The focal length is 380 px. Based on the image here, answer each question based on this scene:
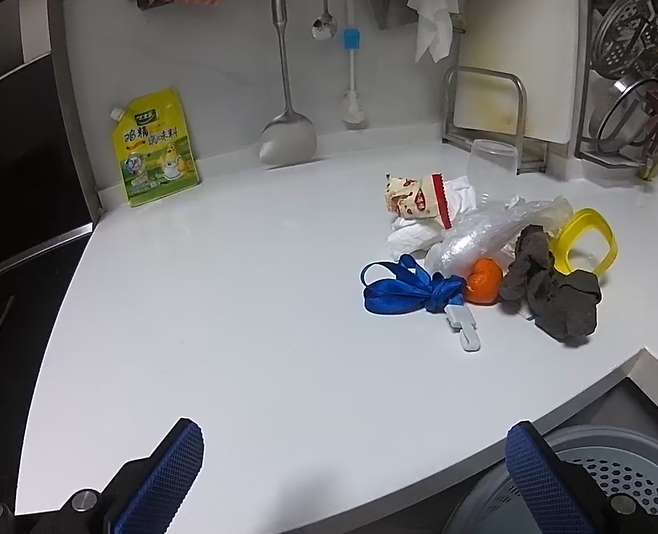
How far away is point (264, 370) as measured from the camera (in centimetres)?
24.4

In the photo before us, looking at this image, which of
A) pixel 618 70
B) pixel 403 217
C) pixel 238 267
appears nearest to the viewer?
pixel 403 217

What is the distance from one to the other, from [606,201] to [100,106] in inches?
32.55

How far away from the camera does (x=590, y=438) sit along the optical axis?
22.8 centimetres

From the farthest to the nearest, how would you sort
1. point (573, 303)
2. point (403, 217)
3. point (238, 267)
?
point (238, 267)
point (403, 217)
point (573, 303)

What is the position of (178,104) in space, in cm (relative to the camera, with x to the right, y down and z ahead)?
(-24.8, -27.4, 54.8)

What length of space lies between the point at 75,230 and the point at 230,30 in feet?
1.310

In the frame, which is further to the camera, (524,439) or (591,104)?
(591,104)

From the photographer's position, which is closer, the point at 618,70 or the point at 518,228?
the point at 518,228

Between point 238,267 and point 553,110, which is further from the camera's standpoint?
point 553,110

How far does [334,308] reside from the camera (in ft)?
0.968

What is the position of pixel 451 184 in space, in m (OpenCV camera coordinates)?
(0.114, -0.081, 0.337)

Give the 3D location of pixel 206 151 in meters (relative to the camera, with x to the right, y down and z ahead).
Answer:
(-0.211, -0.203, 0.607)

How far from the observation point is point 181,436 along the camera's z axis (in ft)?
0.303

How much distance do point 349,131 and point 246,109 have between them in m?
0.195

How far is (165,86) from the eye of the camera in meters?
0.528

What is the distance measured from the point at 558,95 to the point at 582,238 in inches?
9.36

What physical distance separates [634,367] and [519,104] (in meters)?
0.434

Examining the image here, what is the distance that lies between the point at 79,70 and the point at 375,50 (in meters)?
0.512

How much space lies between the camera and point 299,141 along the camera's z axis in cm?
59.2

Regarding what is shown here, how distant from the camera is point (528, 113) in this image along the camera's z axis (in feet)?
1.647

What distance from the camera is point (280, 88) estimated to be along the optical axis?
1.946ft

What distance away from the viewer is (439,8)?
509 mm
